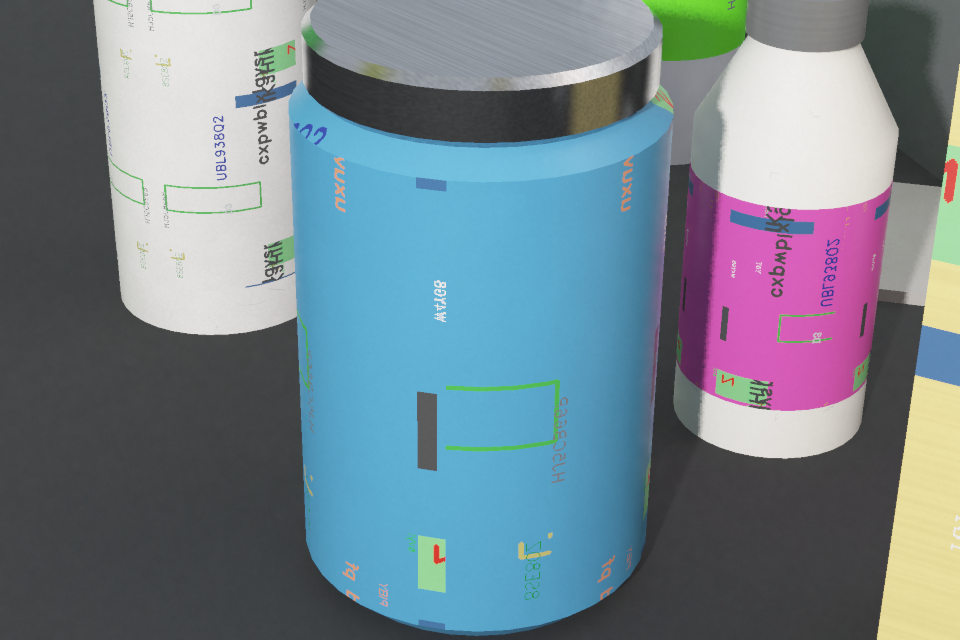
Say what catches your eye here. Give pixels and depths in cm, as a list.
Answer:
- bottle (785, 235): 46.5 cm

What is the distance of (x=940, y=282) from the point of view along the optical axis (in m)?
0.34

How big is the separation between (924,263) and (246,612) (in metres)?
0.27

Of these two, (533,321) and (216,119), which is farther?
(216,119)

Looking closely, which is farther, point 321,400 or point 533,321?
point 321,400

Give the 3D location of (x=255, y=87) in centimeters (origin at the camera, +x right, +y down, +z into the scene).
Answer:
(-6.3, -6.6, 52.0)

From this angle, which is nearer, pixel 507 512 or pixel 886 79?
pixel 507 512

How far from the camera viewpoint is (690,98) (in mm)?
656

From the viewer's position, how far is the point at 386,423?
40.0 centimetres

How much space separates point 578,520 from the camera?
41.4 cm

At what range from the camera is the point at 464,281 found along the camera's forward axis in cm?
37.8

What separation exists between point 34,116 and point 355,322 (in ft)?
1.14

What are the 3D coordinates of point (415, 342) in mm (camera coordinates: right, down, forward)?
(-14, 5, 387)

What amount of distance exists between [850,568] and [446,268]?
5.66 inches

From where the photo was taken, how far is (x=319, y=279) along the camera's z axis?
398mm

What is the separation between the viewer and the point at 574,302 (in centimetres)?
38.6

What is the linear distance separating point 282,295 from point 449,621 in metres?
0.17

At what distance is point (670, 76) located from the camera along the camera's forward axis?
0.65m
